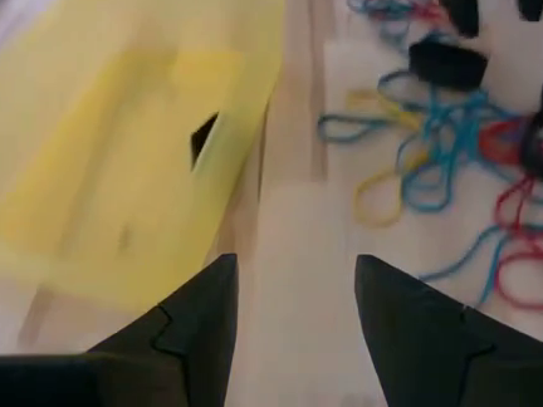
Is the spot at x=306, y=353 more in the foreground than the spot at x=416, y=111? Yes
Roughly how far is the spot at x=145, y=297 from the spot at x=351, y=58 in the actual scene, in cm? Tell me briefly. Taking depth into account, the spot at x=145, y=297 and the spot at x=351, y=58 are 24.5 centimeters apart.
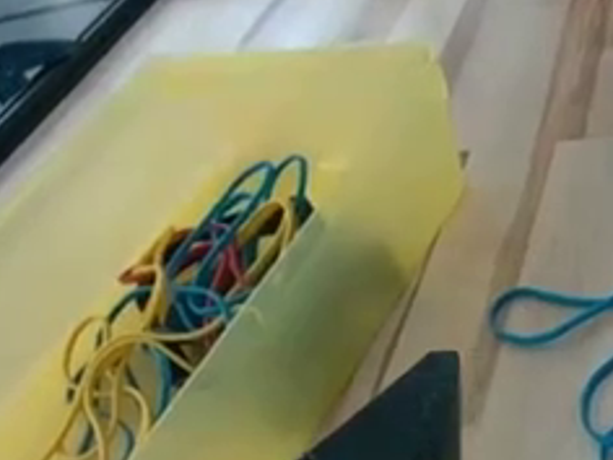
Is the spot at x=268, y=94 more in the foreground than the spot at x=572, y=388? No
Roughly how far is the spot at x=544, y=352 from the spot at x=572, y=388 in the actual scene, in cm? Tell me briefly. Taking depth into account, the spot at x=544, y=352 and the spot at x=572, y=388 are 2.0 centimeters apart.
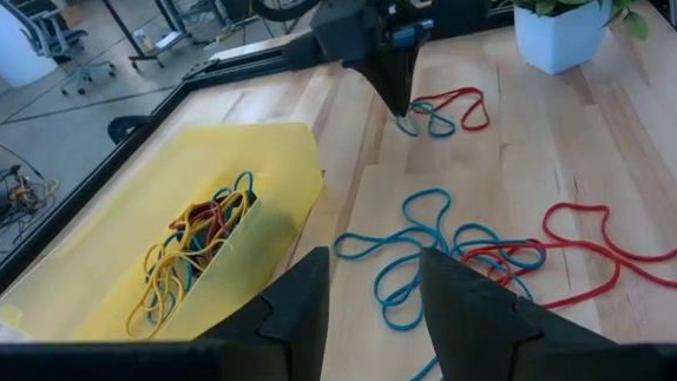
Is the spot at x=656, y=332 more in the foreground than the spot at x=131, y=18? Yes
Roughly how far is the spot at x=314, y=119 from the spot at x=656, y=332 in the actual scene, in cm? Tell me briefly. Taking depth into account, the spot at x=314, y=119 and the spot at x=656, y=332 are 40.3 centimeters apart.
